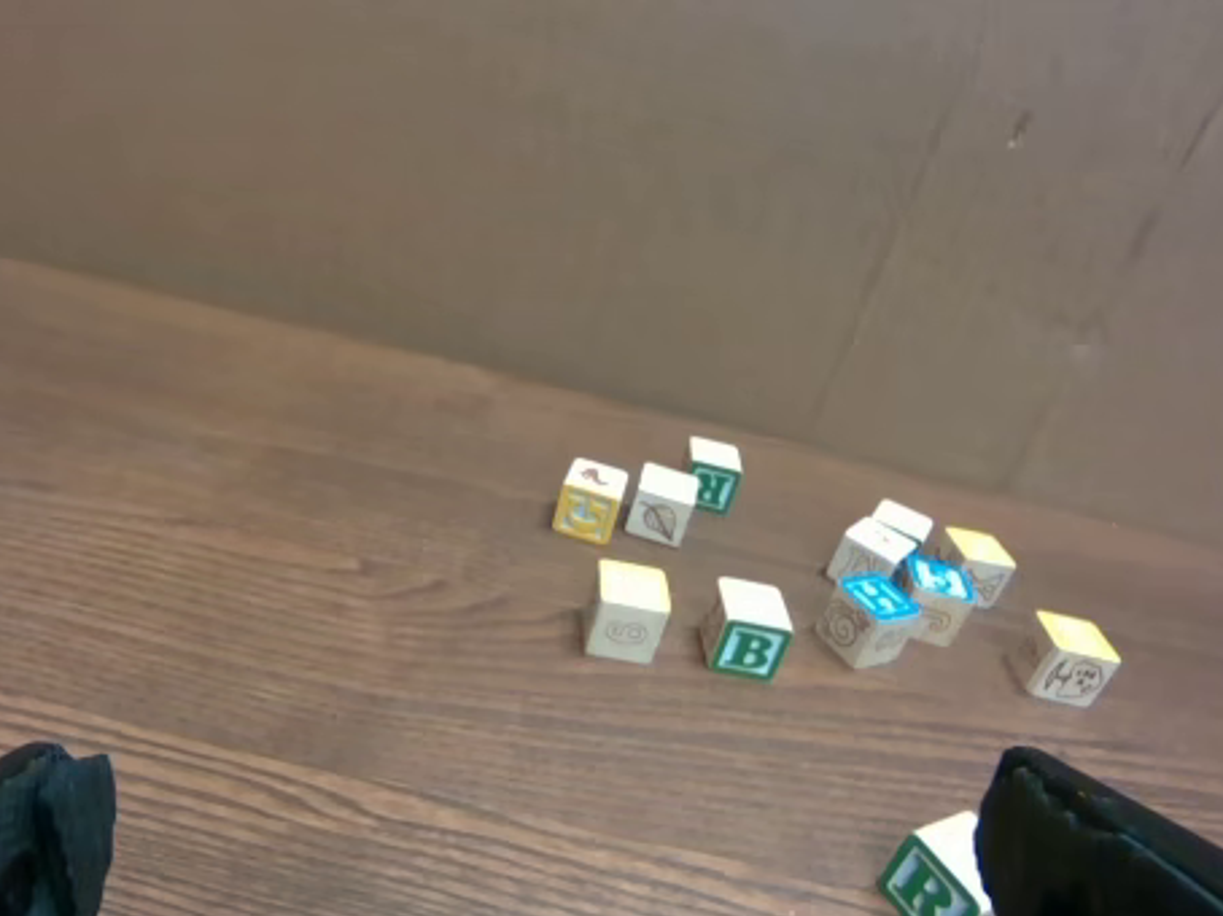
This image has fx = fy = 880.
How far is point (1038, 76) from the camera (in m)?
0.510
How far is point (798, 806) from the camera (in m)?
0.333
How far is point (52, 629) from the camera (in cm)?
33.2
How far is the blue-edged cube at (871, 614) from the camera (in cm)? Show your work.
Actual size ≈ 4.5 cm
Edge pixels: (846, 660), (890, 580)
Apparent size = √((890 − 846)² + (660 − 580)²) = 91 px
Distance from the camera = focal length × actual size / apparent size = 880 × 4.5 / 91 = 43.5 cm
